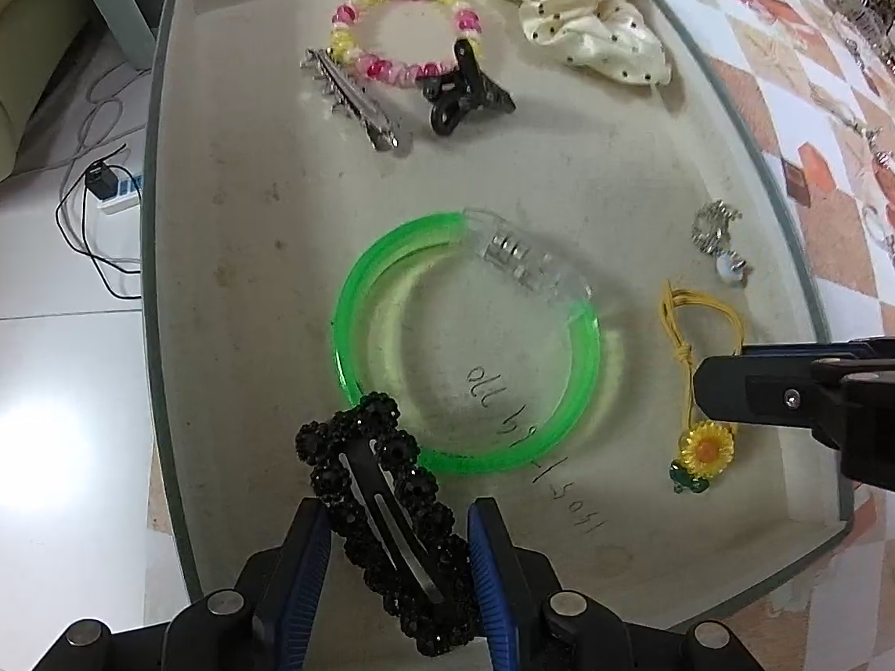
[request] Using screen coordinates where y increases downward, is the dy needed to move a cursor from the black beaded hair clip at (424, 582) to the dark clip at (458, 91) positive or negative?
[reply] Negative
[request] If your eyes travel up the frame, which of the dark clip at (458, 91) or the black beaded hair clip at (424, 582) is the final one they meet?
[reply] The dark clip
